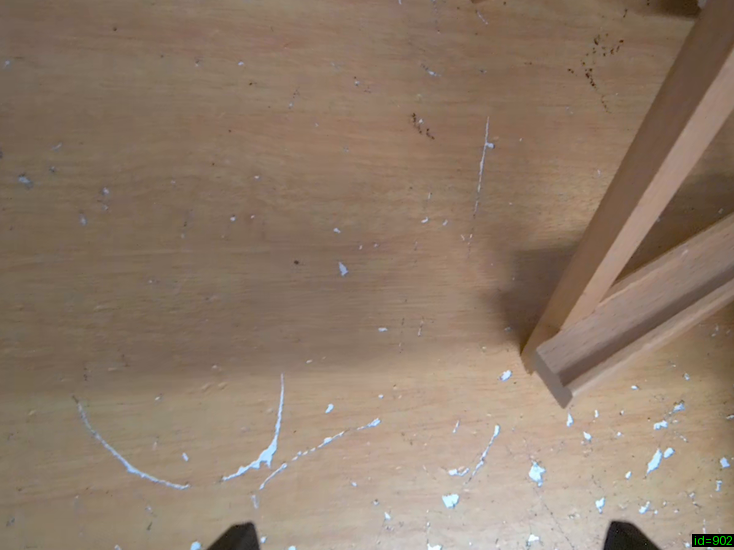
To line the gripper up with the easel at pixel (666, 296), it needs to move 12 centimetres to the right.
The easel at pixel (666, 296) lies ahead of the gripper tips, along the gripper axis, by 13 centimetres.
